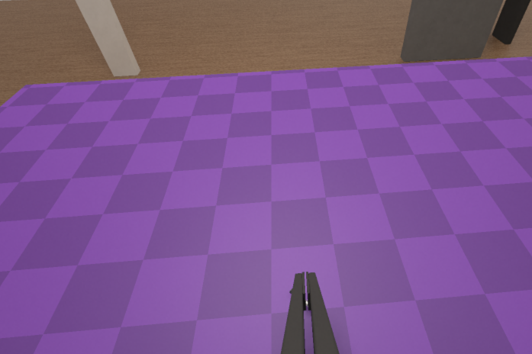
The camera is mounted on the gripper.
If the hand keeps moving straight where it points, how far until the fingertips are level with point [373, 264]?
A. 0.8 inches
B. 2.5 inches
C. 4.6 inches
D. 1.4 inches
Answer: D.
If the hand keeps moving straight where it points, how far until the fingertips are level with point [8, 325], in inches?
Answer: 0.6 inches
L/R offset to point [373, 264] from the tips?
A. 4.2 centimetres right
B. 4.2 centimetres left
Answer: A.
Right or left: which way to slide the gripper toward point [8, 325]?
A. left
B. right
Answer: A.
